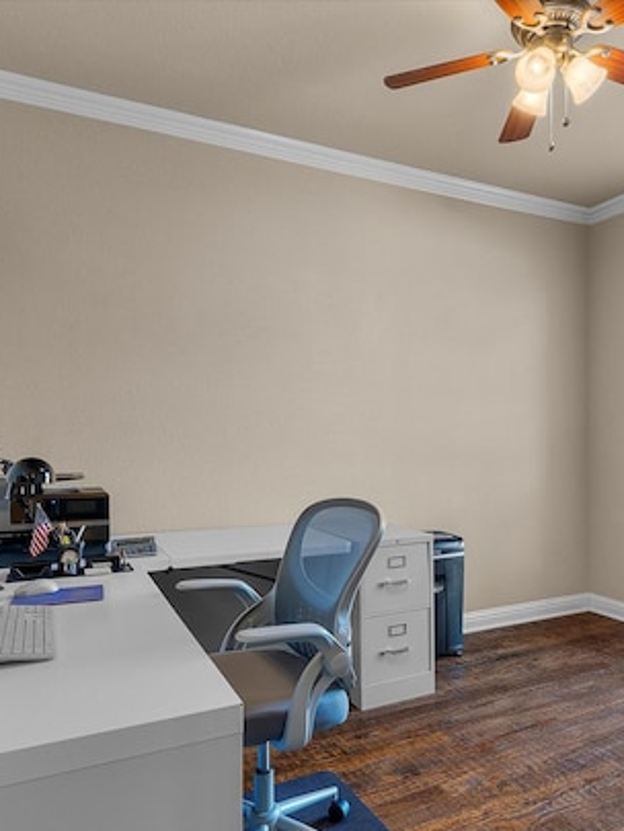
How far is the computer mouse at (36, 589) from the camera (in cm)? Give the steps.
Opposite edges: (14, 592), (59, 587)
Real size ≈ 13.3 cm
Size in the image = sqrt((59 - 14)^2 + (592 - 587)^2) = 45 px
Focal length ≈ 660 px
Depth = focal length * real size / size in the image = 660 * 13.3 / 45 = 195.1 cm
